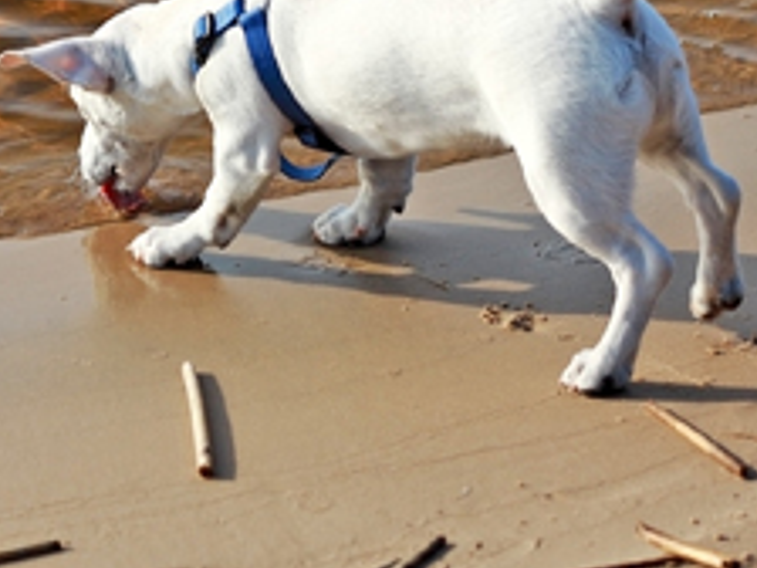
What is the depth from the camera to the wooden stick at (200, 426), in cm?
496.9
